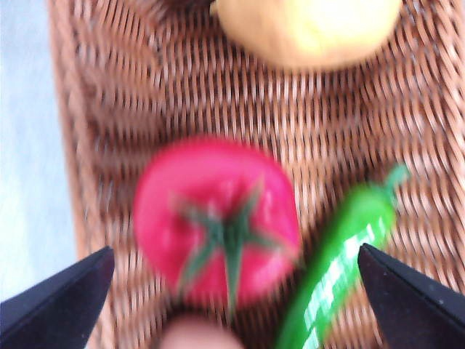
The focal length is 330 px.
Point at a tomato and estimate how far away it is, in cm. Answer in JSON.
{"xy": [218, 222], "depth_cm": 14.4}
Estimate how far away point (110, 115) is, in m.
0.174
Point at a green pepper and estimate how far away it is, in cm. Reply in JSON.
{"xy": [341, 265], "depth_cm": 18.6}
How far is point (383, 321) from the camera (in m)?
0.105
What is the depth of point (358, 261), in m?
0.123
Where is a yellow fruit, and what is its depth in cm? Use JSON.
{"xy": [309, 29], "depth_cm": 15.7}
